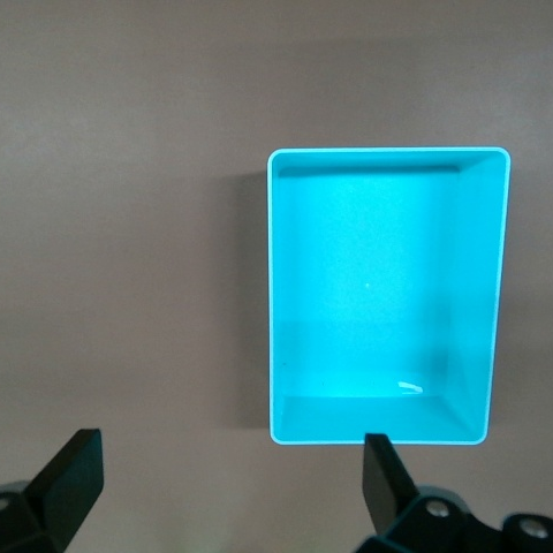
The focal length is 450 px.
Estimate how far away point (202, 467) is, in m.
0.61
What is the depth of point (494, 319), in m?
0.46
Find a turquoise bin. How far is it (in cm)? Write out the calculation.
Pixel: (387, 235)
Endpoints: (270, 296), (499, 296)
Span in the image = 499 − 270 = 229 px
Actual span ≈ 25.7 cm
Depth = focal length × actual span / span in the image = 450 × 25.7 / 229 = 50.5 cm
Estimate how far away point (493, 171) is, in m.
0.45
